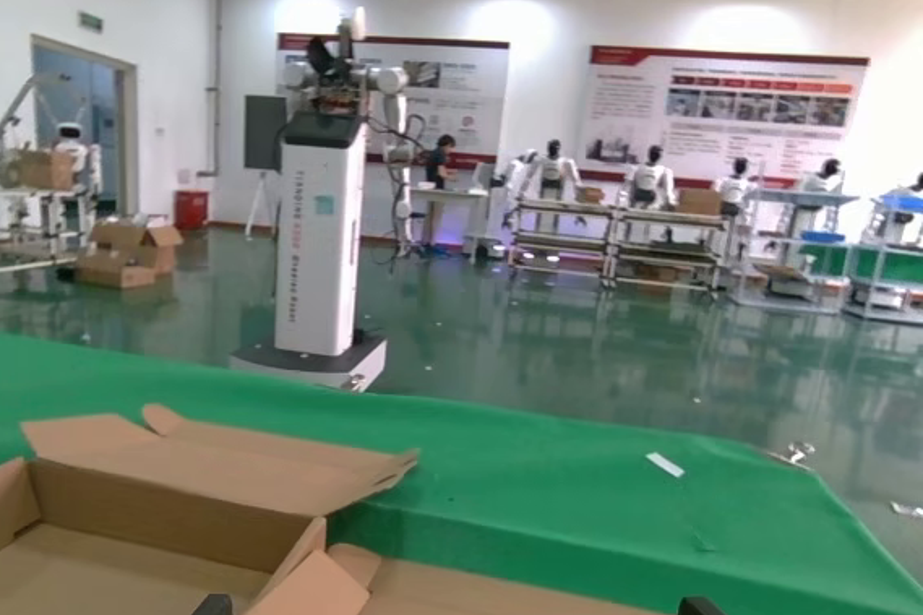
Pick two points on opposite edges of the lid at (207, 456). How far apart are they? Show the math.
Physical size ~ 32.2 cm
Edge pixels: (25, 423), (384, 489)
Size in pixels = sqrt((384 - 25)**2 + (489 - 423)**2) = 365 px
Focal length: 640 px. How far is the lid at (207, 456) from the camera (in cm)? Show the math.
Distance = focal length * physical size / size in pixels = 640 * 32.2 / 365 = 56.5 cm
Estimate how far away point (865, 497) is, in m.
2.34
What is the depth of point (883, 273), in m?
5.12
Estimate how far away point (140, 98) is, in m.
6.10
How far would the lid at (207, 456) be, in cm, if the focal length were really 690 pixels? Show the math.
Distance = focal length * physical size / size in pixels = 690 * 32.2 / 365 = 60.9 cm
